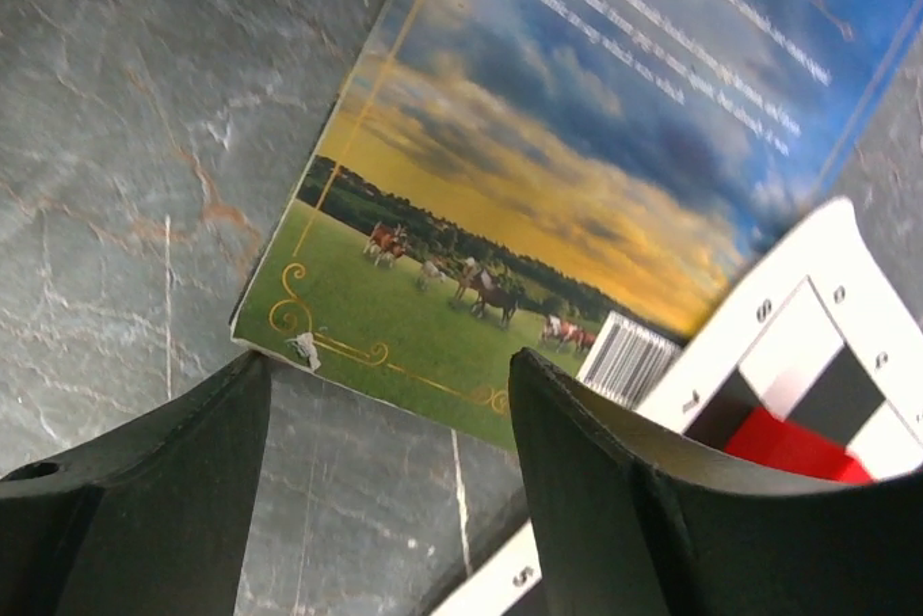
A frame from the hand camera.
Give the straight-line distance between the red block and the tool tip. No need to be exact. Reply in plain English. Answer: About 13 centimetres.
